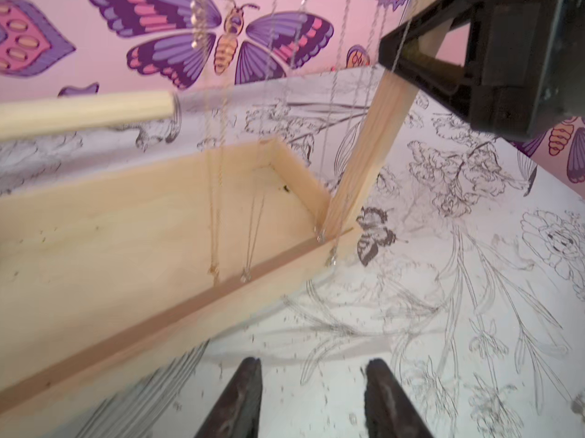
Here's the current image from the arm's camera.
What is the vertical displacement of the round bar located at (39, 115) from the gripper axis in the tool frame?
5.6 centimetres up.
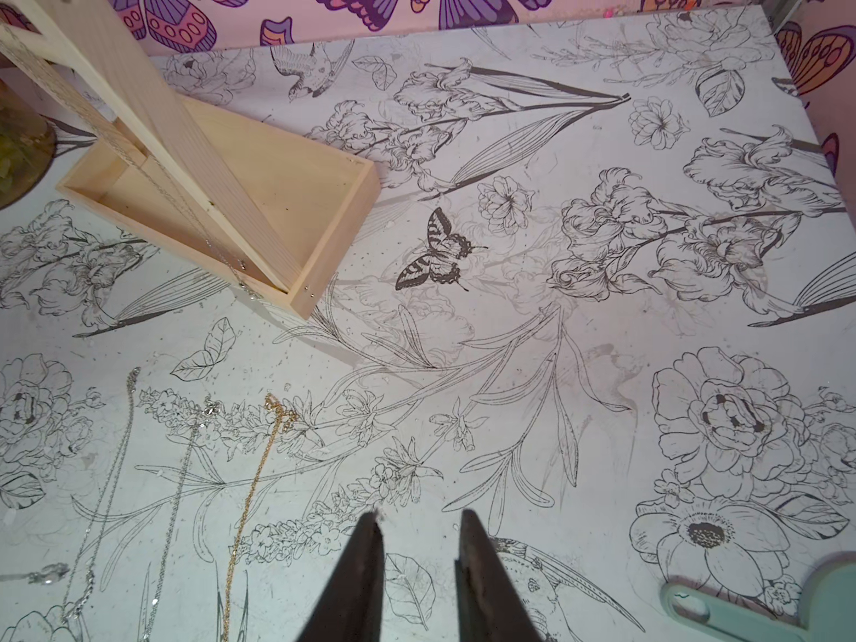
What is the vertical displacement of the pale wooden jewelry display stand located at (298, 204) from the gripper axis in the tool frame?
1.9 centimetres up.
